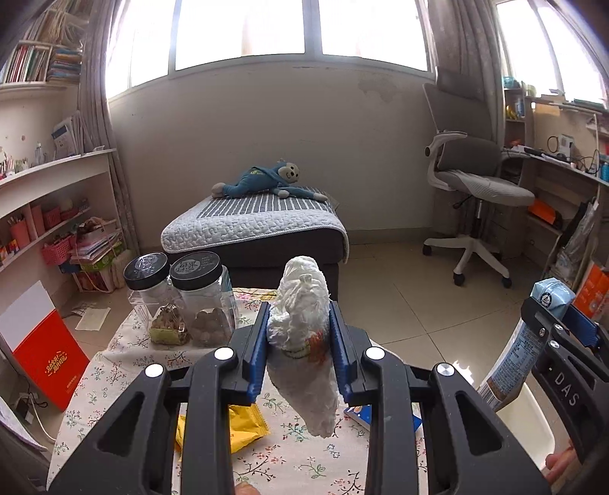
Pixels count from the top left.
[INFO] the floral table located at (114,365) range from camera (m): 0.316
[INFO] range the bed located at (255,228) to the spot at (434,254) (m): 1.064
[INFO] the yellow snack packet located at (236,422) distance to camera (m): 0.244
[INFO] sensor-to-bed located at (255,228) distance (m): 0.631
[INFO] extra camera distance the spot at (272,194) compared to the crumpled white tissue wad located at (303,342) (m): 0.807
